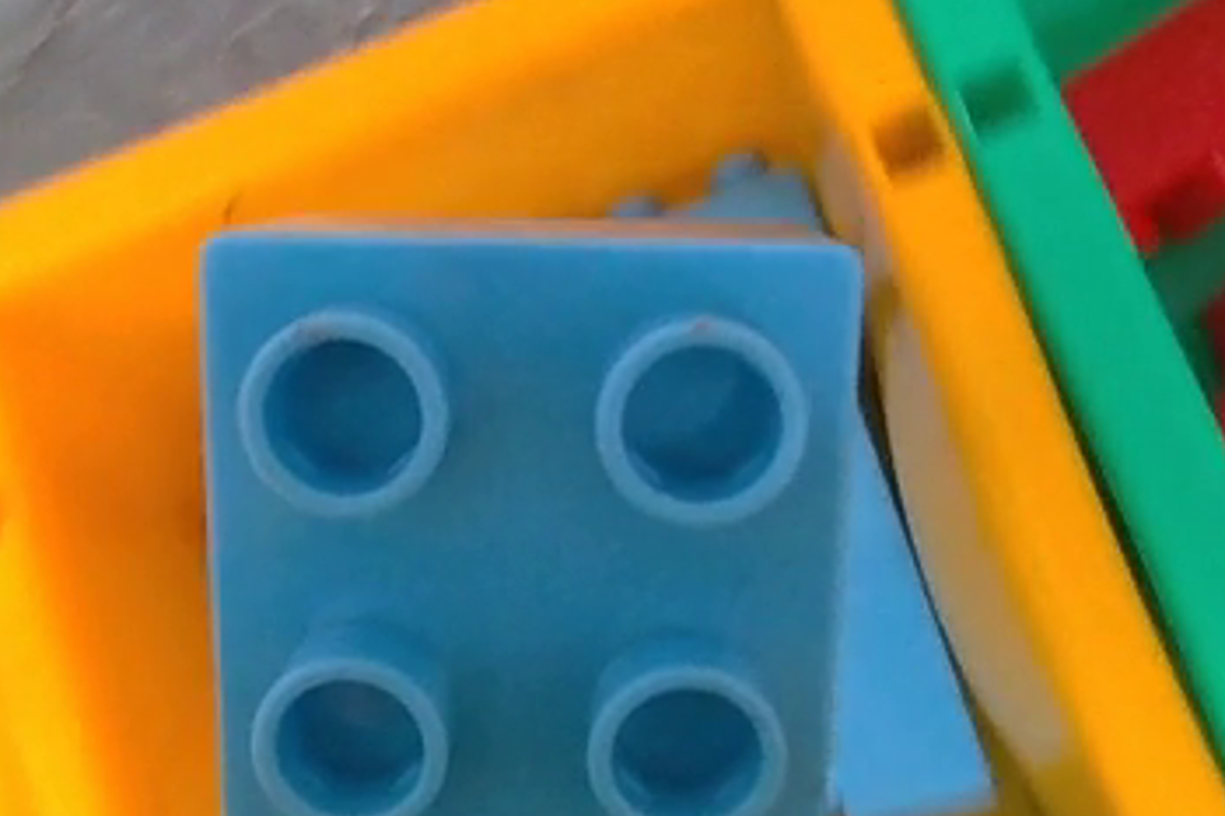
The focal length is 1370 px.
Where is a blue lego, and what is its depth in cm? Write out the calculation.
Position in the image: (533, 471)
Edges: (225, 780), (824, 780)
Size in pixels = 824 - 225 = 599 px
Actual size ≈ 3.0 cm
Distance from the camera = focal length × actual size / size in pixels = 1370 × 3.0 / 599 = 6.9 cm
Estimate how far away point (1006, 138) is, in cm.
13.8
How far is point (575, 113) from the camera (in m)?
0.165
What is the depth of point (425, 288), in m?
0.063
